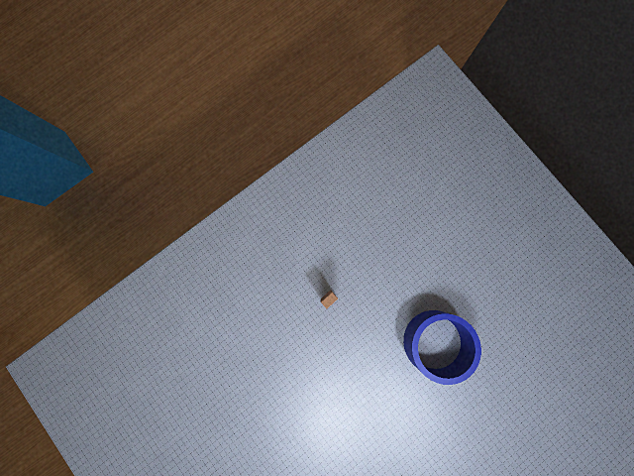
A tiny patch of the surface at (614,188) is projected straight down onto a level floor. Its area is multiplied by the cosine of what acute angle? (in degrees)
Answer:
90
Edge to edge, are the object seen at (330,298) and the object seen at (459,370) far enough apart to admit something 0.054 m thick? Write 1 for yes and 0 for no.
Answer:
1
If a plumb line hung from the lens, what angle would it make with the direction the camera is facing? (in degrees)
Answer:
6
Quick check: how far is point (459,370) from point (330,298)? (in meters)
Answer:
0.205
